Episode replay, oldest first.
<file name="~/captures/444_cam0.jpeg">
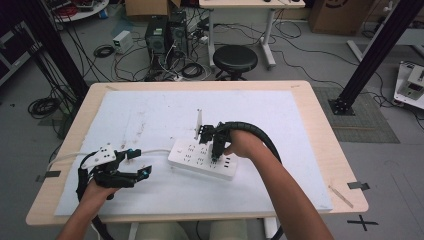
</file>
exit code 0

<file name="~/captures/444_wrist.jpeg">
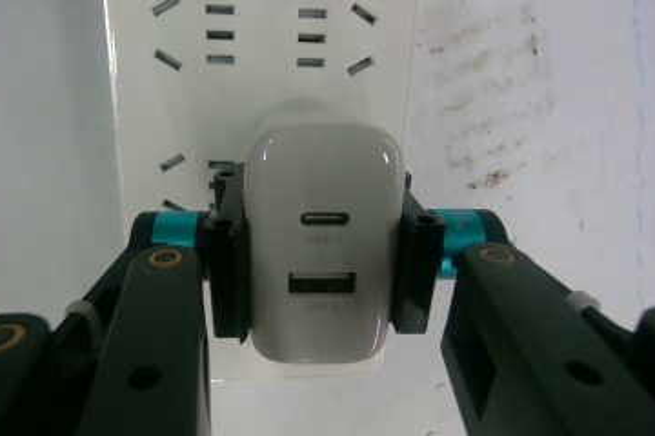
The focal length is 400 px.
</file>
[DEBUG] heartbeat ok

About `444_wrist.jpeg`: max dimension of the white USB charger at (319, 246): 5.5 cm
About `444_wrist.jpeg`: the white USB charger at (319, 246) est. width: 3.1 cm
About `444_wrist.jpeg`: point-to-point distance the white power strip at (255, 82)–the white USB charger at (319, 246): 5.4 cm
